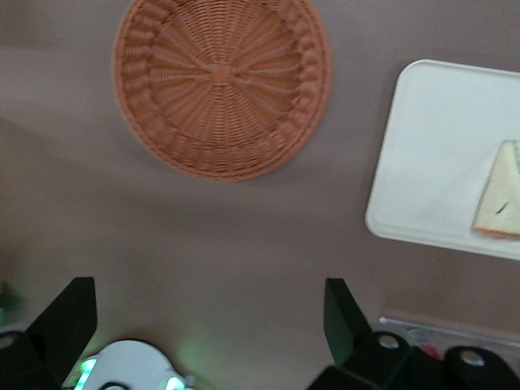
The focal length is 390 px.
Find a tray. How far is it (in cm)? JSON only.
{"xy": [429, 154], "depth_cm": 56.2}
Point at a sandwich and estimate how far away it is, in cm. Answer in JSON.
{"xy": [518, 192], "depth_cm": 56.1}
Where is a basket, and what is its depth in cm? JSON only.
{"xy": [222, 67], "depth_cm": 54.9}
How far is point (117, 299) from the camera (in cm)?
67.8
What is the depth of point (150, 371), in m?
0.65
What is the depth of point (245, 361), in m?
0.68
